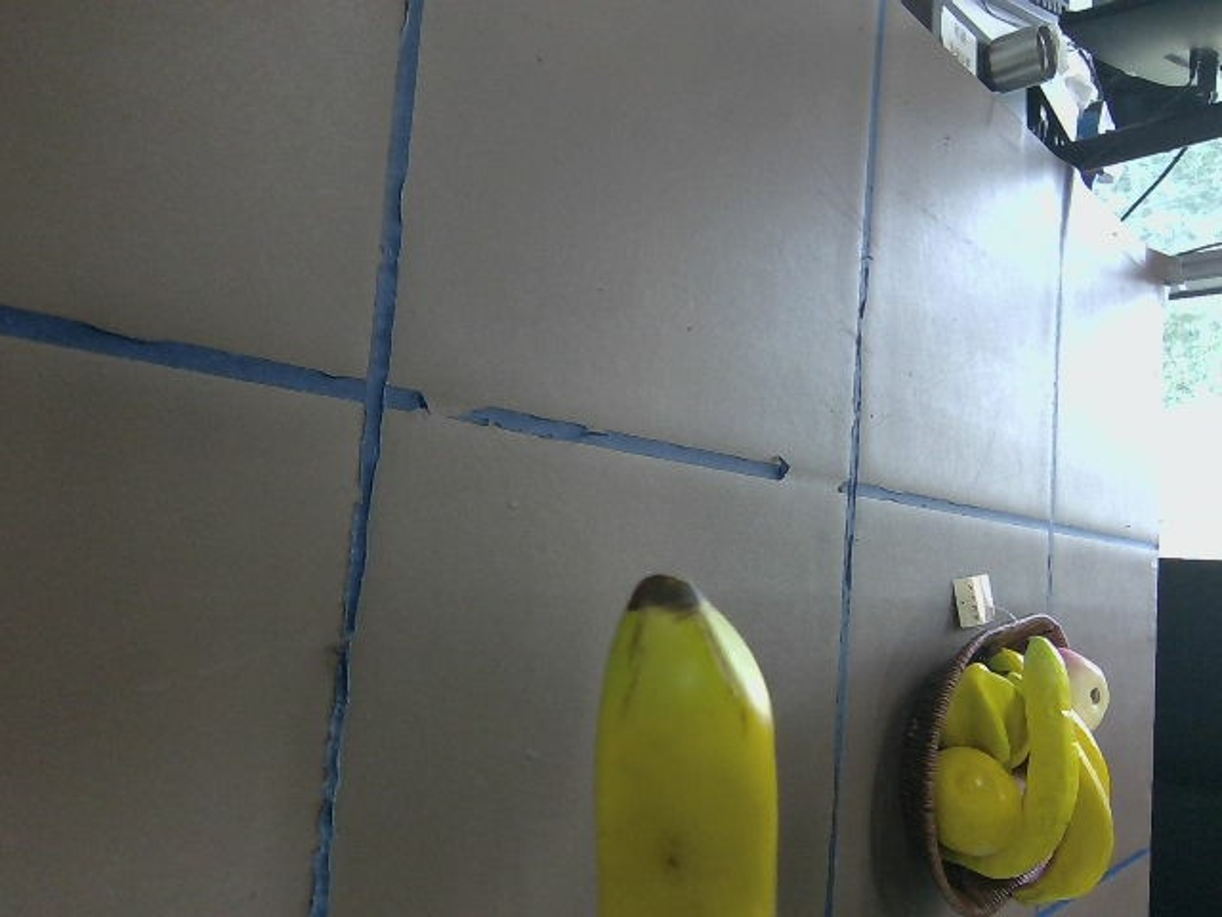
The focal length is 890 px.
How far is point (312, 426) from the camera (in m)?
0.364
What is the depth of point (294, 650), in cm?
35.7
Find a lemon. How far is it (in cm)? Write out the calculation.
Location: (978, 801)
Edge pixels: (977, 751), (977, 854)
Size in pixels = 854 - 751 = 103 px
Physical size: about 7.2 cm
Depth = focal length * physical size / size in pixels = 890 * 7.2 / 103 = 62.2 cm
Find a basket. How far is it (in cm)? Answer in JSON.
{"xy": [951, 879], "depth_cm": 68.4}
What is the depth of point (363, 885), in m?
0.377
